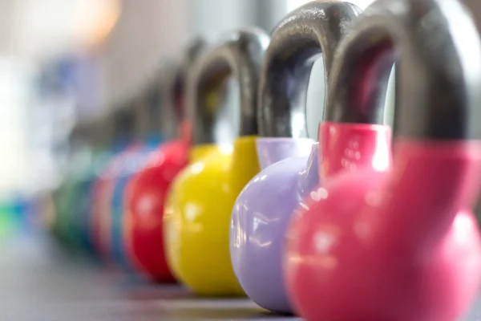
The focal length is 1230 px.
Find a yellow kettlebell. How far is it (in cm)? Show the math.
Position in the image: (214, 168)
Endpoints: (195, 290), (238, 30)
Size in the image = √((238 − 195)² + (290 − 30)²) = 264 px
Actual size ≈ 22.1 cm
Depth = focal length × actual size / size in the image = 1230 × 22.1 / 264 = 103.0 cm
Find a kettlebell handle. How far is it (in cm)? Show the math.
Position in the image: (216, 75)
Endpoints: (195, 144), (252, 28)
Size in the image = √((252 − 195)² + (144 − 28)²) = 129 px
Actual size ≈ 11.0 cm
Depth = focal length × actual size / size in the image = 1230 × 11.0 / 129 = 104.9 cm
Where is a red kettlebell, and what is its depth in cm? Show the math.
Position in the image: (159, 176)
Endpoints: (140, 270), (193, 43)
Size in the image = √((193 − 140)² + (270 − 43)²) = 233 px
Actual size ≈ 22.5 cm
Depth = focal length × actual size / size in the image = 1230 × 22.5 / 233 = 118.8 cm
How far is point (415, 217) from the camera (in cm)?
72.8
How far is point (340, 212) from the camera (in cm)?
74.9
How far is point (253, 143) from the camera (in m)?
0.975
